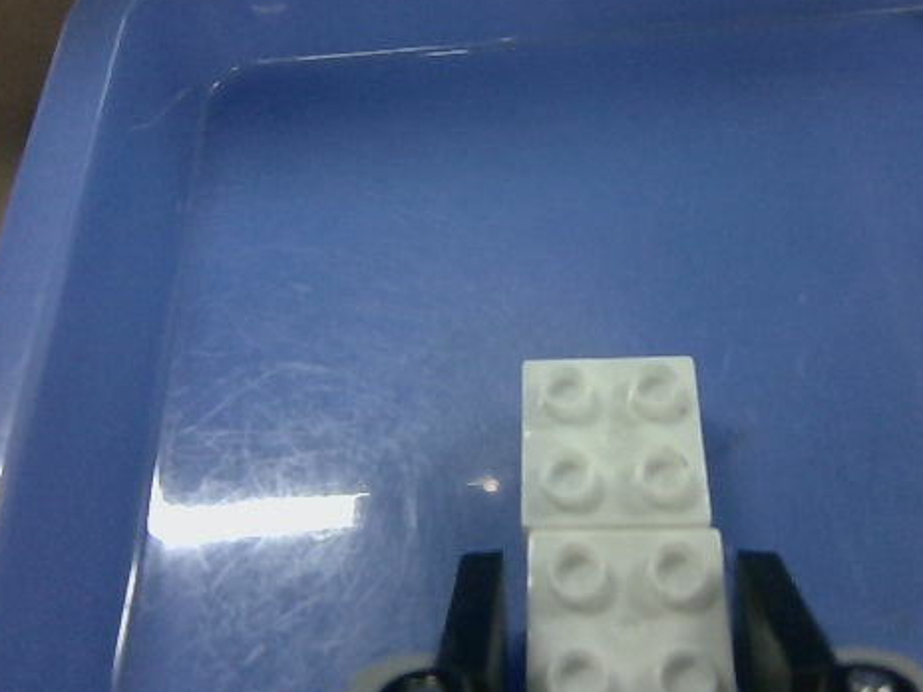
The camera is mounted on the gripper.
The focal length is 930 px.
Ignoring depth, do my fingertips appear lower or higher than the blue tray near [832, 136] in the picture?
Lower.
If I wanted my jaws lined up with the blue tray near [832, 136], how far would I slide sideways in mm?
58 millimetres to the right.
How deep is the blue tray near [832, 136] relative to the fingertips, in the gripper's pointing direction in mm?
Roughly 80 millimetres.
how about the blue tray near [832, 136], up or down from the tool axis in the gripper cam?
Up.
